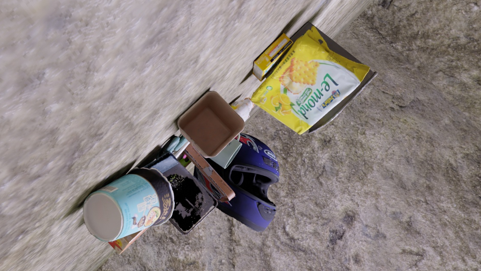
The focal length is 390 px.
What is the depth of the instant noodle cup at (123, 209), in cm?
63.5
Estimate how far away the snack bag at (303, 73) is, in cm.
87.1
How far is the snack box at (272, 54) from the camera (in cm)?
87.5
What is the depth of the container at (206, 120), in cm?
71.7
